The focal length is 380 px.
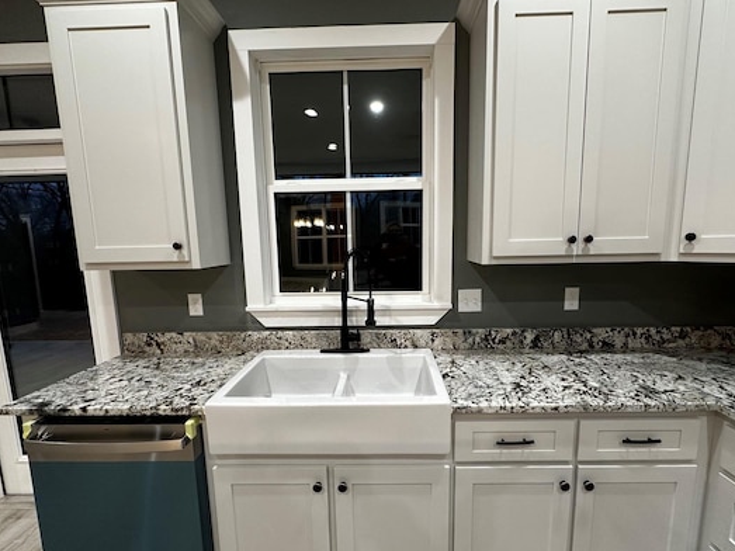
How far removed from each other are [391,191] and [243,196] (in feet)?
2.39

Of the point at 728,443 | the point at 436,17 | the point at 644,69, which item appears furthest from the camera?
the point at 436,17

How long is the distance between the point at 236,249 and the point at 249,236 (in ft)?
0.33

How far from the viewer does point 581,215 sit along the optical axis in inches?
59.6

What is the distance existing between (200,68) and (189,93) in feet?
0.62

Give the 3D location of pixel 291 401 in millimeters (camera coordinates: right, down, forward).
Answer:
(-263, 442, 1326)

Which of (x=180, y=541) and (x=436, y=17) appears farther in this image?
(x=436, y=17)

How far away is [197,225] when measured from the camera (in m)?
1.63

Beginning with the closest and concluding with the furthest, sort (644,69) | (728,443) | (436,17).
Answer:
1. (728,443)
2. (644,69)
3. (436,17)

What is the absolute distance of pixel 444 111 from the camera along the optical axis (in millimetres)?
1817

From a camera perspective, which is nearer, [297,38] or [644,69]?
[644,69]

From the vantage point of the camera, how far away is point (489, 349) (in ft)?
6.19

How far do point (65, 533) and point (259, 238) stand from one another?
136cm

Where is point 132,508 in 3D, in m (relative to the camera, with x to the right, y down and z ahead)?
(-0.83, 0.83, 1.35)

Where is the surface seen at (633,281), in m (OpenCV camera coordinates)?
(1.32, 0.03, 1.85)

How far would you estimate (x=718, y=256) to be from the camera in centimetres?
142

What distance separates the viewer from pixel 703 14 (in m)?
1.38

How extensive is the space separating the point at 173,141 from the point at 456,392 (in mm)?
1467

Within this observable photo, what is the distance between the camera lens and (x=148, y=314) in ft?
6.57

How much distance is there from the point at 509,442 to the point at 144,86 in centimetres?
190

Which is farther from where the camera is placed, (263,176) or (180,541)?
(263,176)

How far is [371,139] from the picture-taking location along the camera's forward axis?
196 centimetres

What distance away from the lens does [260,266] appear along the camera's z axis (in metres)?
1.94
